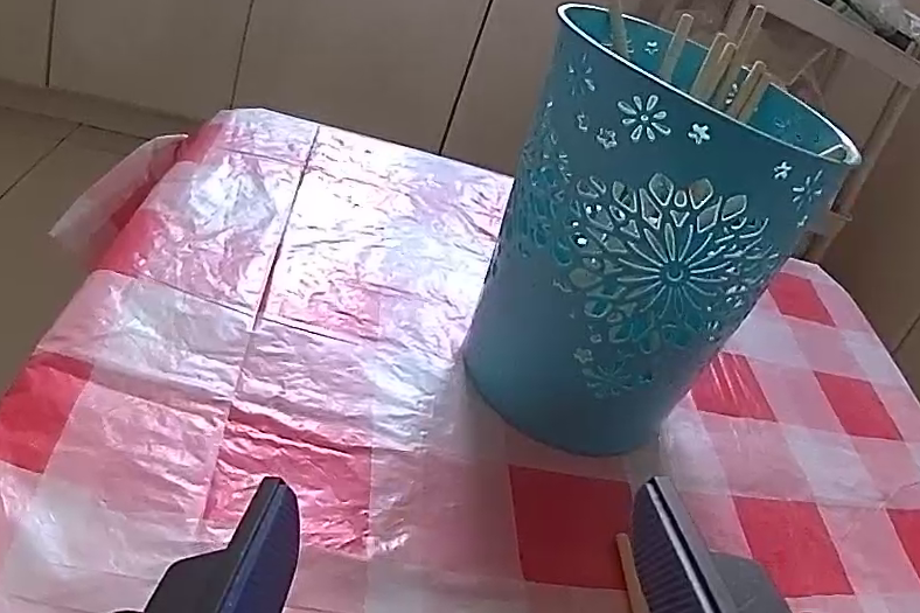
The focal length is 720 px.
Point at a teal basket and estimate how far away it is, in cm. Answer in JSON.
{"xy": [650, 217], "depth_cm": 23.1}
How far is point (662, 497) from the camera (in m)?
0.108
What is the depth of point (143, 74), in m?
1.131
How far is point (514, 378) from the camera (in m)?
0.296
